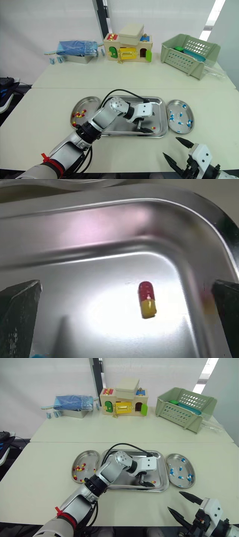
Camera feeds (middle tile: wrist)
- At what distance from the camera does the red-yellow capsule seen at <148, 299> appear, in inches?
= 5.0
